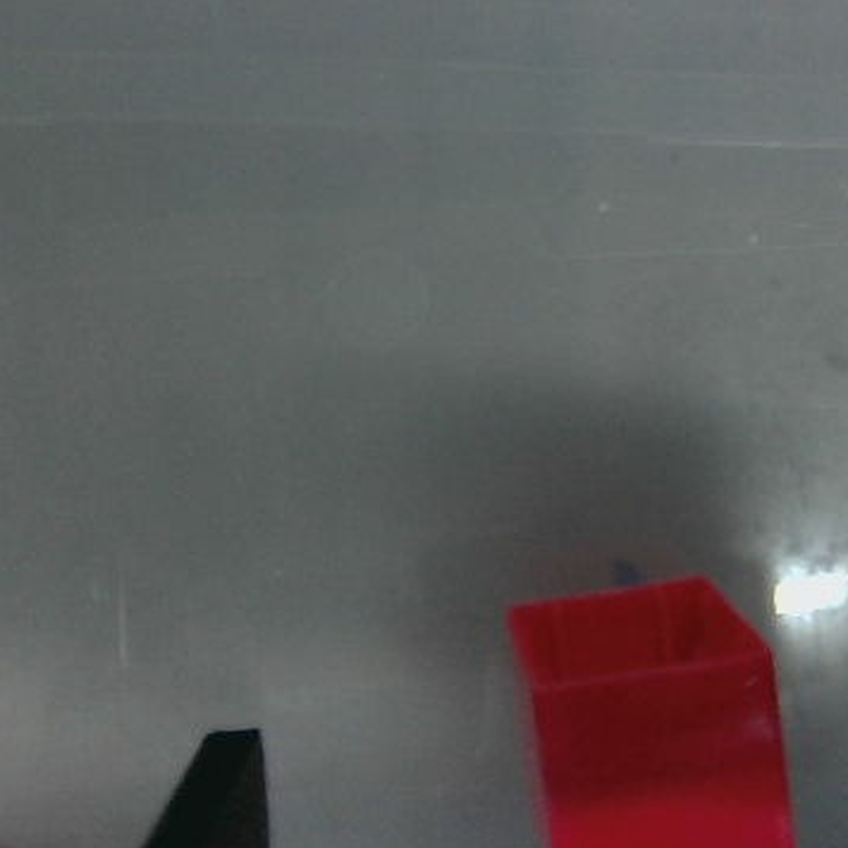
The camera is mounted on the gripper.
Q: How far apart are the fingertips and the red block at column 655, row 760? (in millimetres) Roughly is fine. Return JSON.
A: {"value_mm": 26}
